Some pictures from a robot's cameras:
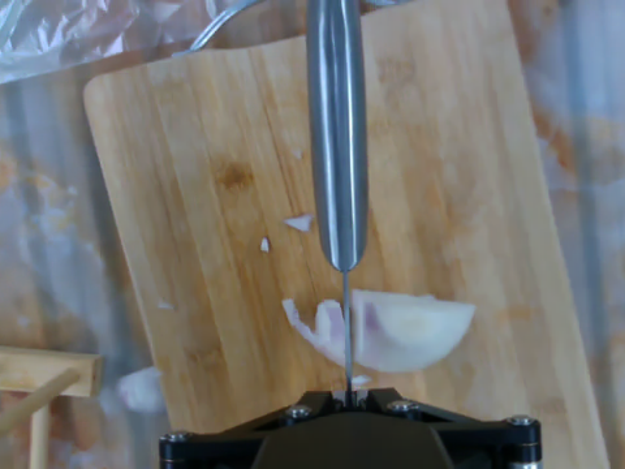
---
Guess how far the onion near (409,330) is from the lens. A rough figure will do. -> 31 centimetres
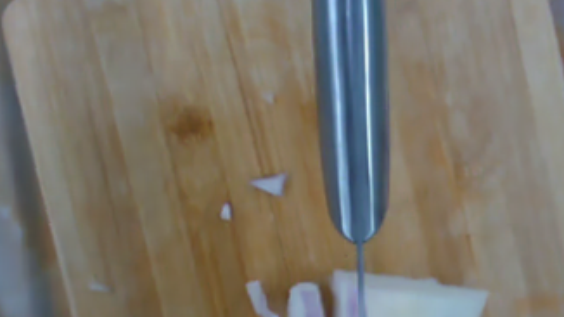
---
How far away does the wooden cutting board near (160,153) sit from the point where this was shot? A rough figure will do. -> 36 centimetres
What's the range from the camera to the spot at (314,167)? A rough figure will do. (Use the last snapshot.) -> 35 centimetres
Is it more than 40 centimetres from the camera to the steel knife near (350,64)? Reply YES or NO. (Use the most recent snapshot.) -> NO
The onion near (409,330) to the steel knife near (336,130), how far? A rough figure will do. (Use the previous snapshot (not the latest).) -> 18 centimetres
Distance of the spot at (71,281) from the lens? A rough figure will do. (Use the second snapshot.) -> 36 centimetres
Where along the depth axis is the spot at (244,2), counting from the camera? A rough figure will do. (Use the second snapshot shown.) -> 35 centimetres
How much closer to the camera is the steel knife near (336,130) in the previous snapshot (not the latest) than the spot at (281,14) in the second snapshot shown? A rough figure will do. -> 20 centimetres
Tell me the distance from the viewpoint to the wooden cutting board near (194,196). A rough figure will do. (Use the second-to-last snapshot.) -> 33 centimetres
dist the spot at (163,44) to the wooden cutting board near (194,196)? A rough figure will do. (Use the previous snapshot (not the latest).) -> 9 centimetres
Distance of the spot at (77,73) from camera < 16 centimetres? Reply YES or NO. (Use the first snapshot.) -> NO
